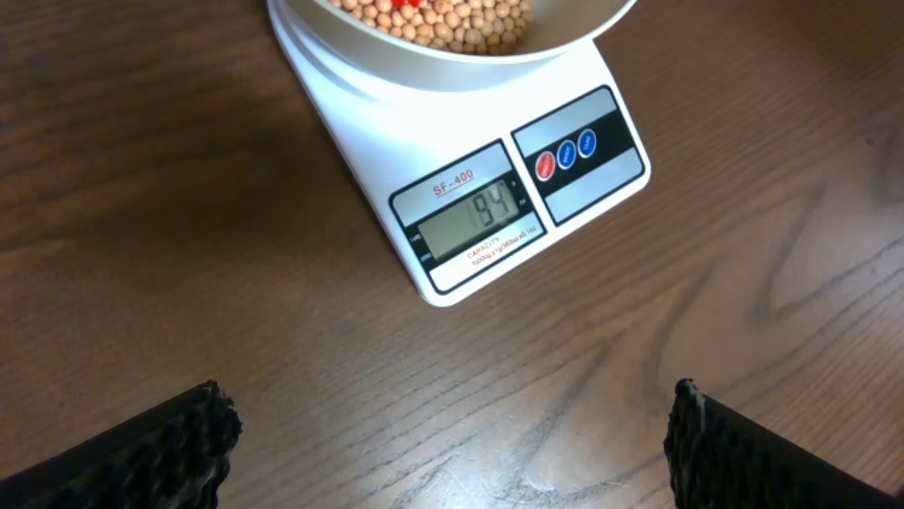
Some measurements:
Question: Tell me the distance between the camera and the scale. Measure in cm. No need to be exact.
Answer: around 23 cm

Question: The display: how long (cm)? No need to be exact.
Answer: around 5 cm

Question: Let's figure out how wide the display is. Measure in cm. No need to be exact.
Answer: around 2 cm

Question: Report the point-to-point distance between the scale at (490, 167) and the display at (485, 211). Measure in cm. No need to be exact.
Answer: around 2 cm

